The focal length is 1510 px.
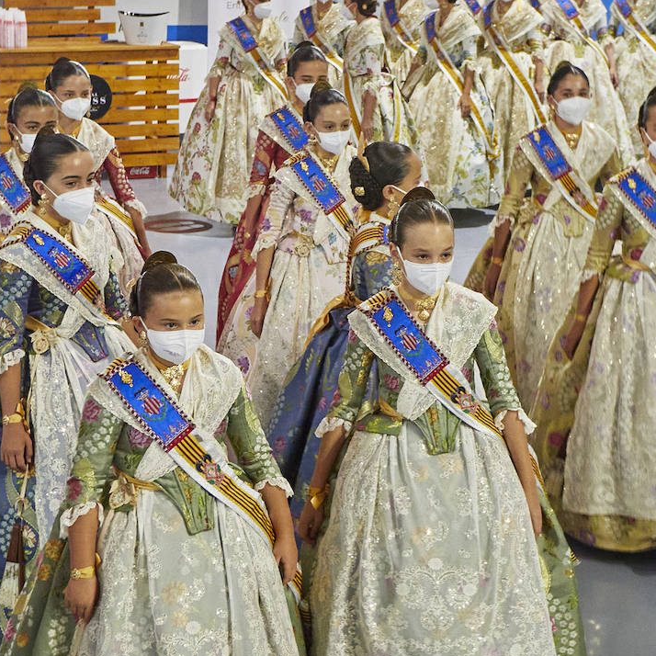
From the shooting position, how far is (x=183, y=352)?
2.89 m

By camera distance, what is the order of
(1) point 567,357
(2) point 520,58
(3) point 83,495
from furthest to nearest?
1. (2) point 520,58
2. (1) point 567,357
3. (3) point 83,495

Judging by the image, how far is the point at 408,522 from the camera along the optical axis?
313 centimetres

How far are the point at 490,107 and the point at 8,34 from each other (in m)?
3.66

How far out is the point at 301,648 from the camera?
10.1 feet

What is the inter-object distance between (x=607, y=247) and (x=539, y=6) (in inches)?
256

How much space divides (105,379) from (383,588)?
742 mm

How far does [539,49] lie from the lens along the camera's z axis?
9833 millimetres

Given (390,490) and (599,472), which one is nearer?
(390,490)

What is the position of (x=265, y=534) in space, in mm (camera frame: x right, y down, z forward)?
(-124, 408, 3024)

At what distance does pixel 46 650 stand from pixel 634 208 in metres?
2.27

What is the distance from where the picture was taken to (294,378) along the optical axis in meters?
4.13

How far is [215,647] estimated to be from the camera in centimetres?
288

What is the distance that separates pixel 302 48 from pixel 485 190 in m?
3.59

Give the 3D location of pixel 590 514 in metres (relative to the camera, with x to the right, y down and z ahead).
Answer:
(0.79, 0.56, 4.57)

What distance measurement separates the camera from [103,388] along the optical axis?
2916mm

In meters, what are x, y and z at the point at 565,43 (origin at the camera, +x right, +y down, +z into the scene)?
(1.62, -1.93, 10.21)

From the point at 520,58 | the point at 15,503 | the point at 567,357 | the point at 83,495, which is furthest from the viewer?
the point at 520,58

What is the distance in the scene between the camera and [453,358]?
326 cm

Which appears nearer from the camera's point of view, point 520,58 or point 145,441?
point 145,441

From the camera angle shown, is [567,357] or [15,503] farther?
[567,357]

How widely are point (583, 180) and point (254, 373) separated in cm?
135

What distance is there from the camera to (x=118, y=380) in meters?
2.90
